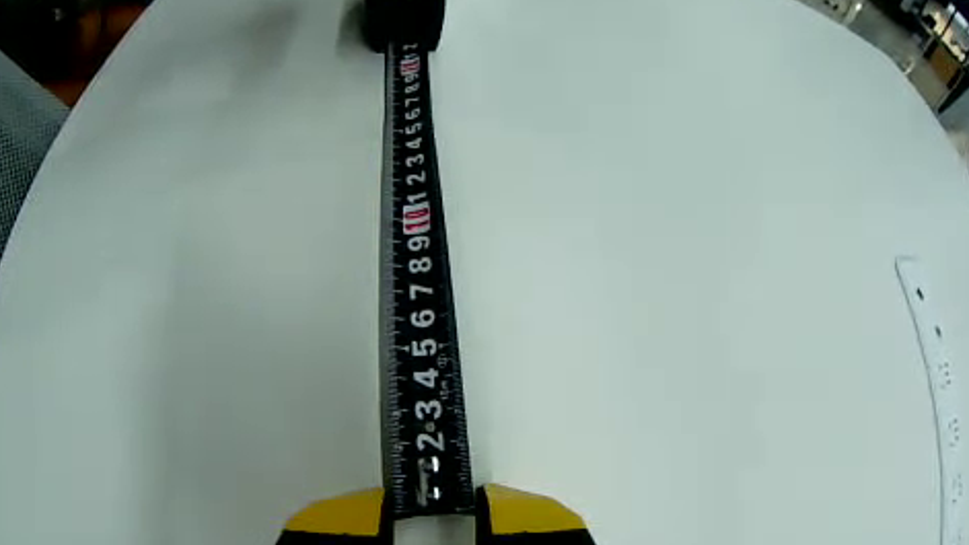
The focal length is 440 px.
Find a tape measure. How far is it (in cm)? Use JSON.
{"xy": [426, 449], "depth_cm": 11.8}
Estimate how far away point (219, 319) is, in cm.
15.3
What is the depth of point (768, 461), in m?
0.13
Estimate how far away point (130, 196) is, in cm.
17.9
